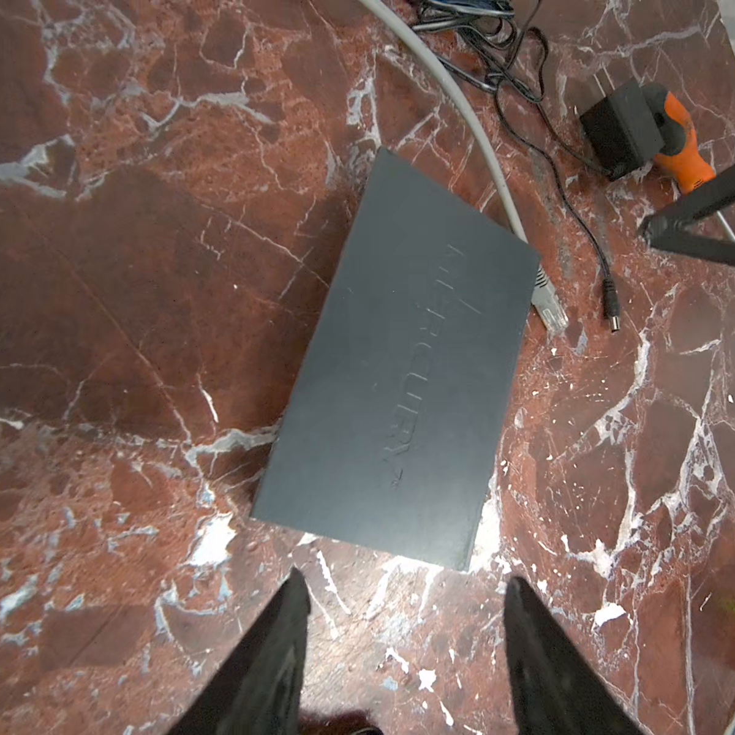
If the barrel connector near (612, 316) stays put and the switch near (405, 383) is nudged so they separate, which way is the switch near (405, 383) nudged, left or right, as the camera sees it? Answer: left
Which border of the frame, right or left, lies furthest from the black adapter near (623, 129)? Answer: left
After rotating the image 360 degrees, does the switch near (405, 383) appear to the left of the orange screwdriver near (682, 147)? Answer: yes
Taking the gripper as zero, is the orange screwdriver near (682, 147)'s sideways error toward the camera's right or left? Answer: right
If the robot collected items in top-down order as shown in the photo, which of the switch near (405, 383) or the orange screwdriver near (682, 147) would be collected later? Answer: the switch
Should someone who says the barrel connector near (612, 316) appears right of the gripper in the wrist camera view be corrected? Answer: no
